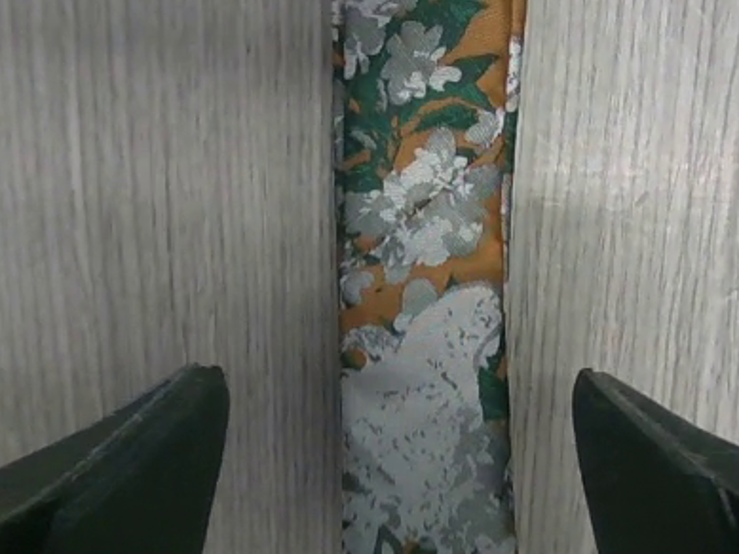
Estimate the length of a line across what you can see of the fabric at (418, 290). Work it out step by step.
Physical size ~ 3.1 cm
Edge pixels: (341, 289), (500, 293)
Apparent size = sqrt((500 - 341)**2 + (293 - 289)**2) = 159 px
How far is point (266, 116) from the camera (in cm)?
15.9
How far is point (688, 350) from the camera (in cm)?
16.6
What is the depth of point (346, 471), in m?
0.142
